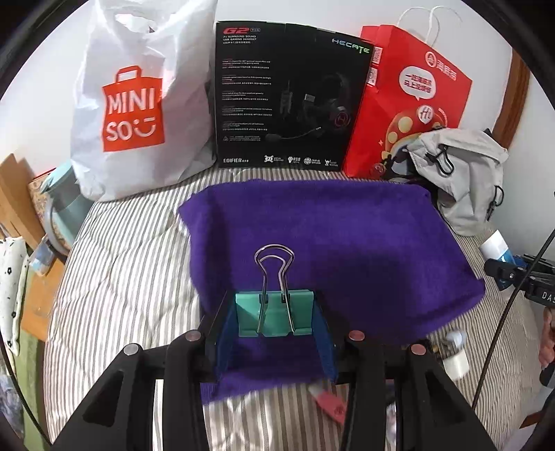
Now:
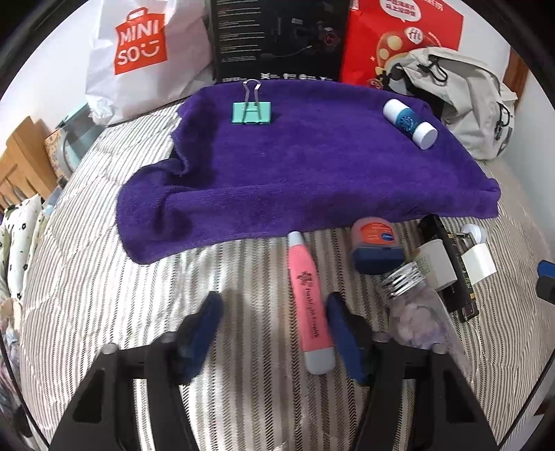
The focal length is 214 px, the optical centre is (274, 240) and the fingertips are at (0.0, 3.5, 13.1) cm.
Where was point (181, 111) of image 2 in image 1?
[186, 221]
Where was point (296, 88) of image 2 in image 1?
[307, 190]
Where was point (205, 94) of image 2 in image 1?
[212, 200]
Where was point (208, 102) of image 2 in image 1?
[218, 212]
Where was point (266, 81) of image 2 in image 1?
[274, 172]
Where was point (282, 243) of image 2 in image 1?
[292, 387]
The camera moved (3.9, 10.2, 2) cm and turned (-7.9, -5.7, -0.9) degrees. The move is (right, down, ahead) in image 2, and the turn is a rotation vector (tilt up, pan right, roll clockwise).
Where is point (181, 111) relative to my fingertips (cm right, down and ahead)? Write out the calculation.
Match in image 1: (186, 221)
Lens distortion: too large to triangulate
Depth ≈ 20.9 cm
Right of the camera ≈ -11.3 cm
Down from the camera ≈ -15.7 cm
Offset = (right, down, depth) − fingertips = (-11.3, -15.7, 20.9) − (0.0, 3.5, 13.1) = (-11.3, -19.2, 7.8) cm
Is that point where the fingertips would close? no
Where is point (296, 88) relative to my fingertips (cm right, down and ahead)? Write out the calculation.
Match in image 1: (307, 190)
Lens distortion: too large to triangulate
Depth ≈ 22.7 cm
Right of the camera ≈ 2.9 cm
Down from the camera ≈ -19.8 cm
Offset = (right, down, depth) − fingertips = (2.9, -19.8, 22.7) − (0.0, 3.5, 13.1) = (2.9, -23.3, 9.6) cm
Is that point where the fingertips would close? no
